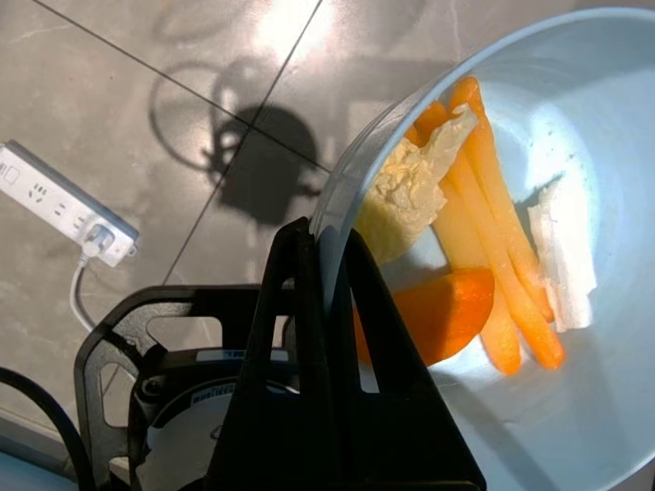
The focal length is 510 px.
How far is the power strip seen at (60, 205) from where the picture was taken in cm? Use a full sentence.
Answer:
Relative to the camera, the power strip seen at (60, 205) sits at a depth of 64.9 cm.
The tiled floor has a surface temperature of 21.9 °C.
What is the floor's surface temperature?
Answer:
21.9 °C
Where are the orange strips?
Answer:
The orange strips are inside the light blue container.
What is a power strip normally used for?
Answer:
Powering several electrical devices
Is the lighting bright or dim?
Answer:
Bright
